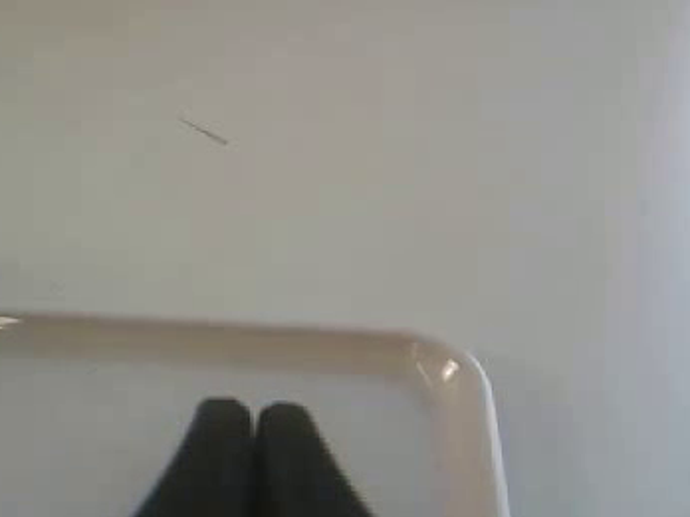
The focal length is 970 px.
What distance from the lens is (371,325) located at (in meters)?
0.361

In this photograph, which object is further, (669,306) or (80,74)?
(80,74)

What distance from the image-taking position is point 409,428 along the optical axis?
12.83 inches

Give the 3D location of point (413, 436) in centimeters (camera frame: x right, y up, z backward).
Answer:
(2.2, -5.7, -32.3)

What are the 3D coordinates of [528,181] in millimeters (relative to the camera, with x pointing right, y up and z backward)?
(81, 35, -442)

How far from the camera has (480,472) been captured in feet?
1.018

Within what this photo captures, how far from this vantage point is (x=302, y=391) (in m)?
0.337

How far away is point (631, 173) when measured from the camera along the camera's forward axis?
1.465 ft

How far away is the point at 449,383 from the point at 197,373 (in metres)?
0.087

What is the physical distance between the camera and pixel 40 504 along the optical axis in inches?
11.80

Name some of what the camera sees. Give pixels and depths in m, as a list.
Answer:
- tray (219, 339): 0.355 m

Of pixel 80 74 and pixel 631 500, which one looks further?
pixel 80 74

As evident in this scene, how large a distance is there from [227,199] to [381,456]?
158mm

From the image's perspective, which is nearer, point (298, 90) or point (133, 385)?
point (133, 385)

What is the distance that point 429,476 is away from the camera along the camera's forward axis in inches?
12.24

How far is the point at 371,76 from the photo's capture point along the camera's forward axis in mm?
520

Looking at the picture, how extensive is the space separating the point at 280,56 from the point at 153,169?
4.99 inches

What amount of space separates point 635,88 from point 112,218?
27.3cm
